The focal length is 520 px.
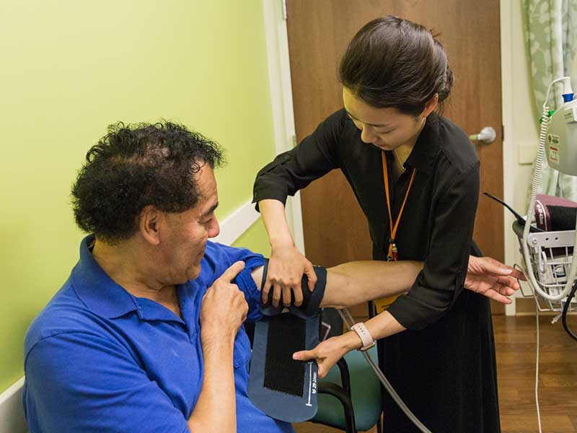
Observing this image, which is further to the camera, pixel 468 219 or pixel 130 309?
pixel 468 219

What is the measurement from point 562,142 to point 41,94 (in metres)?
1.23

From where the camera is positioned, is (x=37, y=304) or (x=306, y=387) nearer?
(x=37, y=304)

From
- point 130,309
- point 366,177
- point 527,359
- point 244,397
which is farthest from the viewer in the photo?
point 527,359

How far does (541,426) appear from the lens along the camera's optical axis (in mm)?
2127

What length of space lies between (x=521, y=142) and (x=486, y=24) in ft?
2.20

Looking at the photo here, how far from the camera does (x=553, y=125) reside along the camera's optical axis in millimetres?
1397

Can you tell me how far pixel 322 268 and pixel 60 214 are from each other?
2.12ft

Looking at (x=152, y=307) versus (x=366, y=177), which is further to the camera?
(x=366, y=177)

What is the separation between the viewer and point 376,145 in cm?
119

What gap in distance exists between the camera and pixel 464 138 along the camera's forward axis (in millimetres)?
1244

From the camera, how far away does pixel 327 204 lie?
124 inches

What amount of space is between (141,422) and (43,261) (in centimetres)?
38

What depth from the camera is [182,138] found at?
98 cm

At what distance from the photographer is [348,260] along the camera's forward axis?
3.22 m

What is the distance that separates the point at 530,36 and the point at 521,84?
0.82 feet

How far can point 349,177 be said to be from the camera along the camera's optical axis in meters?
1.48

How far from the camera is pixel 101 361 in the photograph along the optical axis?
84cm

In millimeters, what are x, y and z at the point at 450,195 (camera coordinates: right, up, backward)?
(360, 46, -1160)

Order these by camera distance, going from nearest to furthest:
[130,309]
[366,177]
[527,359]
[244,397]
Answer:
[130,309] → [244,397] → [366,177] → [527,359]

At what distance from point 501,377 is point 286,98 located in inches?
73.7

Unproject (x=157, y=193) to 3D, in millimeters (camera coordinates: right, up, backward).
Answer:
(-229, 41, -913)

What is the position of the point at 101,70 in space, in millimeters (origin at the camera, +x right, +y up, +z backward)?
(-440, 343, -1226)
